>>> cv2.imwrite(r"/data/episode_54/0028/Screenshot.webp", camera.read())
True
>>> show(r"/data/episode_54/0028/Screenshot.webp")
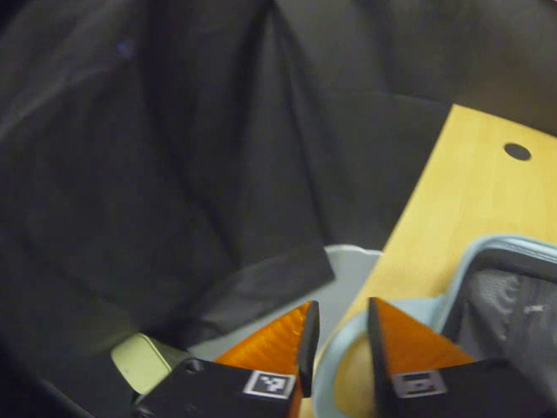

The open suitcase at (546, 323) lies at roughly 109 mm from the camera.
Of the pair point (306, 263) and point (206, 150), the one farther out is point (306, 263).
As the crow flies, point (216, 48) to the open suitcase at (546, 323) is 616 mm.
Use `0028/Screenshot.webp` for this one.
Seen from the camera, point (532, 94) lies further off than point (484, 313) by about 138 mm.
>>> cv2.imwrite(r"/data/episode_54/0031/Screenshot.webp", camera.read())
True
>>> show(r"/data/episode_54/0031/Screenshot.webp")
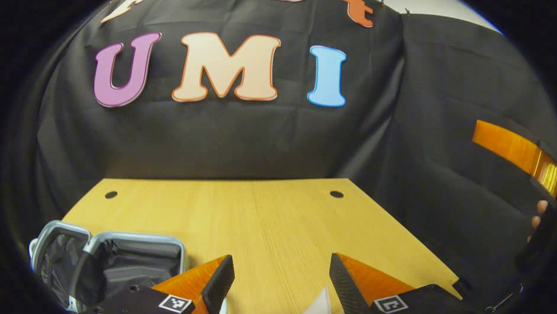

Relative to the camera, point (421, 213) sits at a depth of 648 mm.
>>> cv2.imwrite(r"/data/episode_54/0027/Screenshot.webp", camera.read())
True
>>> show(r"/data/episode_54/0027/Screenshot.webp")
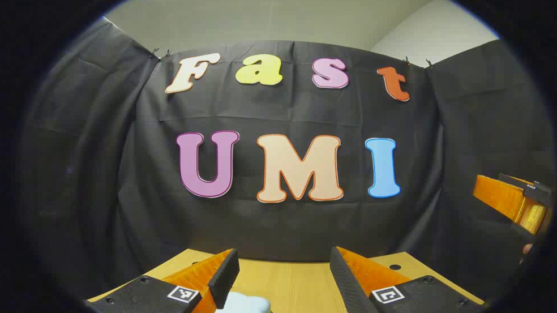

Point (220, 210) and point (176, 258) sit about 339 mm from each other.
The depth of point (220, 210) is 683 mm.
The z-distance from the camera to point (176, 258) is 575 mm.
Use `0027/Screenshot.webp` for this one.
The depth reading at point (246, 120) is 732 mm.
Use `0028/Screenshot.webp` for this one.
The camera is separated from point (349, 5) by 361 mm.
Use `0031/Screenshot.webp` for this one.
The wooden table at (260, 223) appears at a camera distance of 456 mm.
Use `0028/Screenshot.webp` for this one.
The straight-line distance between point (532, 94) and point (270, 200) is 659 mm.
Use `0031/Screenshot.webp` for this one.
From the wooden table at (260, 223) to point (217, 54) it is 600 mm.
